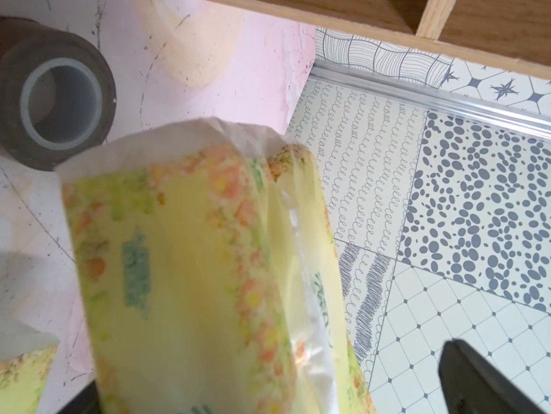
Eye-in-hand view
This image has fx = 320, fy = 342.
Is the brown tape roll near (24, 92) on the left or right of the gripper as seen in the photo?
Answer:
Looks like left.
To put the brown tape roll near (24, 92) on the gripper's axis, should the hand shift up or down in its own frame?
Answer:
Go up.
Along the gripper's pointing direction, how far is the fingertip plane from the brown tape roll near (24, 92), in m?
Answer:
Estimated 0.059 meters.
